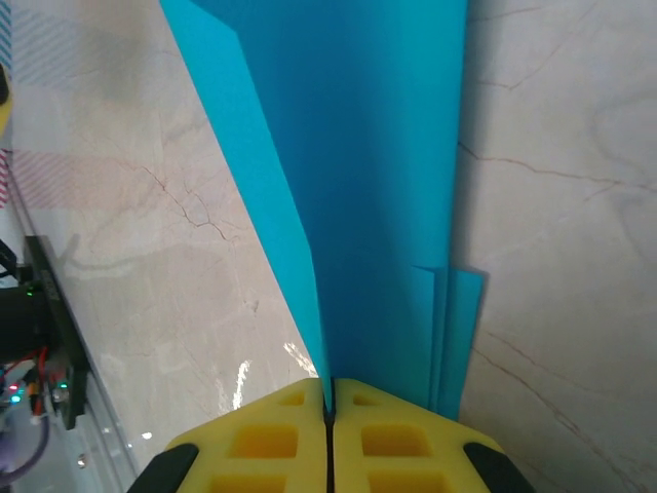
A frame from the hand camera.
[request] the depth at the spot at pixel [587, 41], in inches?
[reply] Roughly 2.3 inches.
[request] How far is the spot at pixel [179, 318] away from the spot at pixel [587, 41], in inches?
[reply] Roughly 6.1 inches.
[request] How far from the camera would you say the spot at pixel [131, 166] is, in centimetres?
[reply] Roughly 19.3 centimetres.
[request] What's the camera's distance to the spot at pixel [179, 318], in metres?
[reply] Roughly 0.164 metres.
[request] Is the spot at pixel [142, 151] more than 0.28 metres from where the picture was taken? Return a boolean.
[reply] False
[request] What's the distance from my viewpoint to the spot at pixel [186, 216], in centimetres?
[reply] Roughly 15.4 centimetres.
